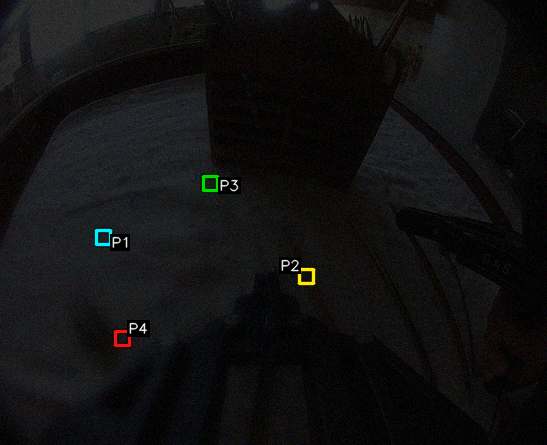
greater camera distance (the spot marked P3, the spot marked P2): the spot marked P3
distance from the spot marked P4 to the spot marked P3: 14.8 cm
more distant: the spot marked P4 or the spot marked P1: the spot marked P1
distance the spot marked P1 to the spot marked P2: 16.5 cm
